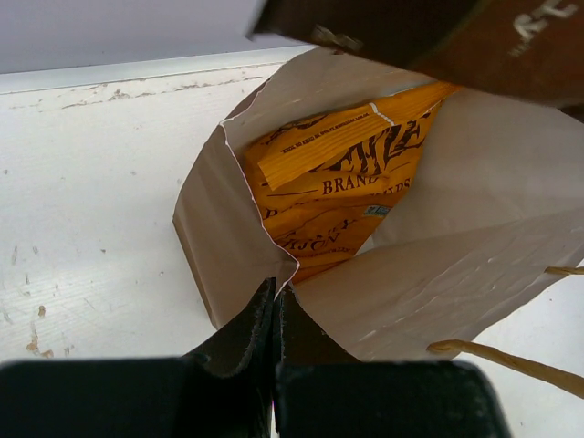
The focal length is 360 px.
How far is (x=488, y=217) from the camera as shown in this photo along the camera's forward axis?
24.7 centimetres

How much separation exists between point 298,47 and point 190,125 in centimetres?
17.5

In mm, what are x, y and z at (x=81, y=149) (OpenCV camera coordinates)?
(-209, -70, 340)

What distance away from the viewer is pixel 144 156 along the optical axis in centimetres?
35.9

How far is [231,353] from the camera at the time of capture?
0.261ft

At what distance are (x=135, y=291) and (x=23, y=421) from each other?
1.106 ft

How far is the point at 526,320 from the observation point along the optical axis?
1.649 feet

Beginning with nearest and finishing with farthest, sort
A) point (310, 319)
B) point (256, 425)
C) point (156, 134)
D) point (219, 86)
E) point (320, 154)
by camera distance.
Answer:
point (256, 425) → point (310, 319) → point (320, 154) → point (156, 134) → point (219, 86)

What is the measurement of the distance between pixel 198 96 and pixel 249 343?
35.8 centimetres

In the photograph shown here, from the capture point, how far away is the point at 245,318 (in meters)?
0.105

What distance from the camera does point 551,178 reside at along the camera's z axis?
0.673 ft

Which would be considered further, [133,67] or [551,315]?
[551,315]

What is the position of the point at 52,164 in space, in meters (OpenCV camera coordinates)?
(-0.230, -0.054, 0.330)

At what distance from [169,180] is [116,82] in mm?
113

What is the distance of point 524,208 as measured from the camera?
0.225m

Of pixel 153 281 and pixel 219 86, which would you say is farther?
pixel 219 86

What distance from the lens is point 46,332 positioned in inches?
12.14
